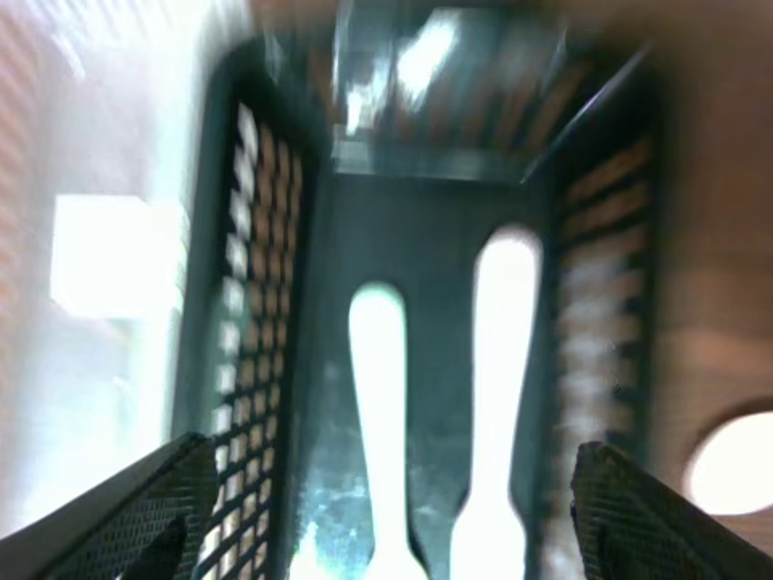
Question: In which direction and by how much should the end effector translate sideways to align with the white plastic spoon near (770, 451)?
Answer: 15.5 cm to the right

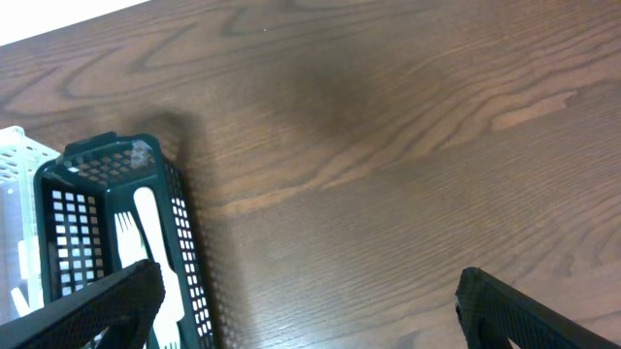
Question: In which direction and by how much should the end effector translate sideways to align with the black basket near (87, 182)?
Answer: 25.1 cm to the left

